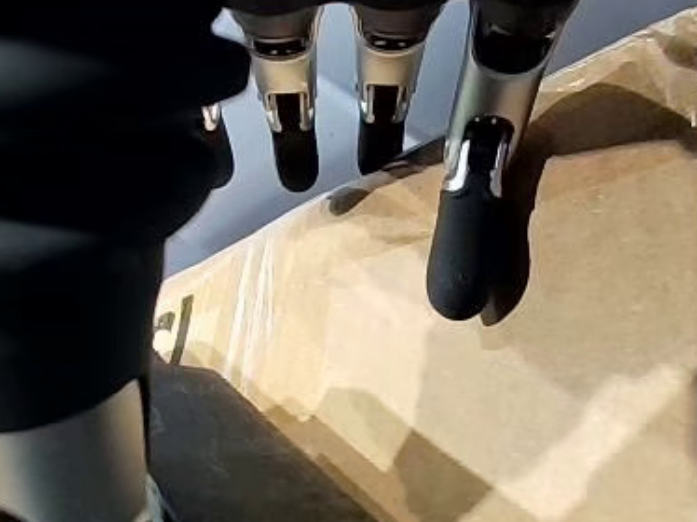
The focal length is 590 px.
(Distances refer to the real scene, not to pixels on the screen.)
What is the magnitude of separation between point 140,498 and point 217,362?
0.439 feet

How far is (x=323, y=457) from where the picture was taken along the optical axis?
15.3cm

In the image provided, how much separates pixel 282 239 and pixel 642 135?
0.394 feet

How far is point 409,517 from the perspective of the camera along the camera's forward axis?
0.418 feet

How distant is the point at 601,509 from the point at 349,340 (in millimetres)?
78

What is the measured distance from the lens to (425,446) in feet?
0.428

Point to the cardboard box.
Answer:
(602, 411)

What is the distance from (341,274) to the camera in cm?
17.3

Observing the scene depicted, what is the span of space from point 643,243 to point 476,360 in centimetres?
4.1

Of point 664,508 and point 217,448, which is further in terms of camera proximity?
point 217,448

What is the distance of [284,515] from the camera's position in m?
0.121

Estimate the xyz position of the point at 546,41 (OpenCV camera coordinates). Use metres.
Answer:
(0.034, -0.037, 0.101)

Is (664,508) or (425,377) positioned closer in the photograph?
(664,508)

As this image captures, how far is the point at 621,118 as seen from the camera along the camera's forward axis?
0.119 meters

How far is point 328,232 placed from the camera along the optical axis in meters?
0.184

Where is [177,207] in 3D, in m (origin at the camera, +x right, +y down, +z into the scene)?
(-0.018, -0.006, 0.062)

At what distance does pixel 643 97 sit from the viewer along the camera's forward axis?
0.380 ft
